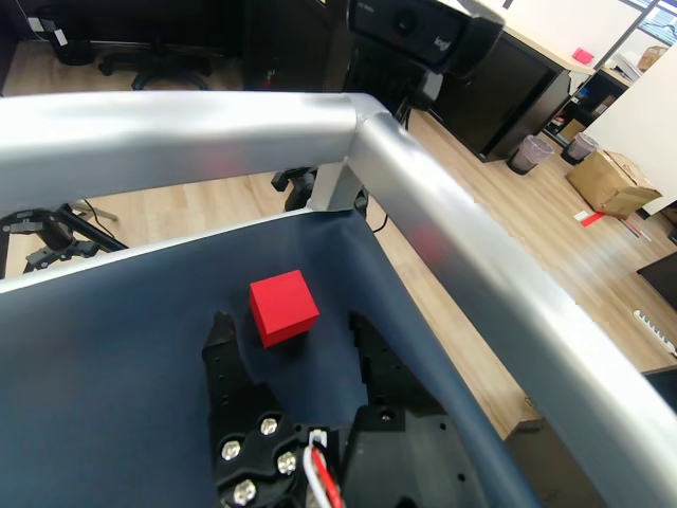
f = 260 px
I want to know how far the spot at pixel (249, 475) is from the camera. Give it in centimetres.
7 centimetres
